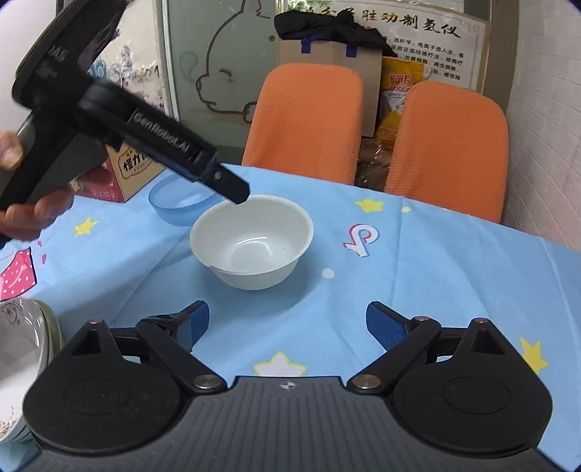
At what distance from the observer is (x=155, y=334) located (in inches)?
2.92

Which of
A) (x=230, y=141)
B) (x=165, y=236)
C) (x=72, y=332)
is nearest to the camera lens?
(x=72, y=332)

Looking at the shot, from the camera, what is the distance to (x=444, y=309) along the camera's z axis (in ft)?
0.74

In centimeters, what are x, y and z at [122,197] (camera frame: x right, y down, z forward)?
(-27.0, -6.3, 37.3)

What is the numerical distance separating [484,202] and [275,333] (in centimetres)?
76.0

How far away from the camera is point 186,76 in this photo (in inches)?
53.98

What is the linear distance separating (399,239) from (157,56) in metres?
1.86

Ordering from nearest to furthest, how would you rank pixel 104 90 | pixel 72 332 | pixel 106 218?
pixel 104 90 → pixel 72 332 → pixel 106 218

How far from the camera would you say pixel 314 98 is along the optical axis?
726mm

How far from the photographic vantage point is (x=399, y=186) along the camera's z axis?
73.9cm

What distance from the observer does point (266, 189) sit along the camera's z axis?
0.39 m

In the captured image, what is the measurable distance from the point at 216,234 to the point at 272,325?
0.12 metres

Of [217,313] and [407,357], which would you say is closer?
[407,357]

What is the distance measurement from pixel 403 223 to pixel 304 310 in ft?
0.59

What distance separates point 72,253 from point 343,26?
3.627ft

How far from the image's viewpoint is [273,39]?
108.5cm

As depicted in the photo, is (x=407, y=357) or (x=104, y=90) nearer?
(x=407, y=357)

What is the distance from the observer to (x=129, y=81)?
4.974ft

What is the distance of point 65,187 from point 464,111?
2.849 ft

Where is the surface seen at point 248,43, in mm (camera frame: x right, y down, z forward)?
(-215, -1006, 1136)

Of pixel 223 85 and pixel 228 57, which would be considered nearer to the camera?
pixel 228 57

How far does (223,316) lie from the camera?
0.753 feet

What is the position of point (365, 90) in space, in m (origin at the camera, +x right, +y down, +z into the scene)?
(0.290, -0.558, 0.902)
